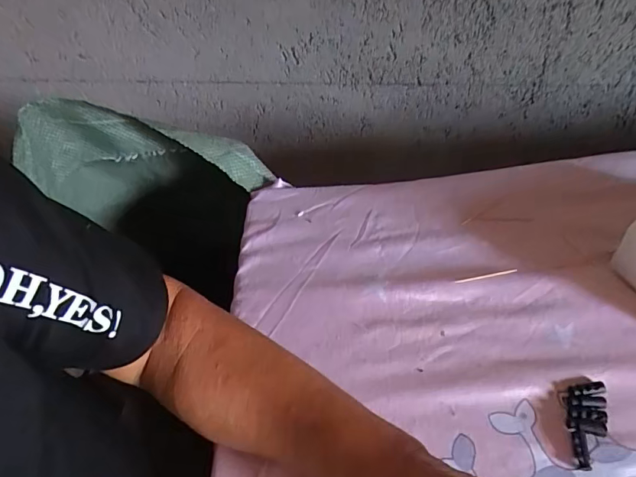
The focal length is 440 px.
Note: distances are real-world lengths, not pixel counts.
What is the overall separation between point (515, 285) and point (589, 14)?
1.620 ft

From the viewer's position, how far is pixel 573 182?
0.485 m

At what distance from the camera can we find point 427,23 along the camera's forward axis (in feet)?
2.204

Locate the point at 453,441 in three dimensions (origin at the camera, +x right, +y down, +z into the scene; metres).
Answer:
(0.099, 0.148, 0.319)

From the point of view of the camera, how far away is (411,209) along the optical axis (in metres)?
0.467

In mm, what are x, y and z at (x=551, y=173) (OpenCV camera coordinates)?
(267, -75, 499)

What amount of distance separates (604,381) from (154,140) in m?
0.498

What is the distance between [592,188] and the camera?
0.476 m

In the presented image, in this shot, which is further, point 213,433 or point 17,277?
point 213,433

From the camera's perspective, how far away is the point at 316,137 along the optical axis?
2.706 feet

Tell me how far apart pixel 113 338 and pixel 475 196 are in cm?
38.0

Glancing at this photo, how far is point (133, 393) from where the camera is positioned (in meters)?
0.378

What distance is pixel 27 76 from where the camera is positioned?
78.6 cm

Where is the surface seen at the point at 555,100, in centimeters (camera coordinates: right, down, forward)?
(40.3, -23.4, 74.1)

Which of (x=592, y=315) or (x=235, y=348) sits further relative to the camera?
(x=592, y=315)

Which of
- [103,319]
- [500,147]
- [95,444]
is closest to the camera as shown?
[103,319]

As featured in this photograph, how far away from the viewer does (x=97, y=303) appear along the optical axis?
0.262 metres

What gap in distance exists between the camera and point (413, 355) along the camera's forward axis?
362 mm

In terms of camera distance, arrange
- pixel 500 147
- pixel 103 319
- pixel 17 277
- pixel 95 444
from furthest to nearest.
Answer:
pixel 500 147 → pixel 95 444 → pixel 103 319 → pixel 17 277

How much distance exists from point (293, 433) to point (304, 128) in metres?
0.629

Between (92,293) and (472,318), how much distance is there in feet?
0.973

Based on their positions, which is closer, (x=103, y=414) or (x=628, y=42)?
(x=103, y=414)

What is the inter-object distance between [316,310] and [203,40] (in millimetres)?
530
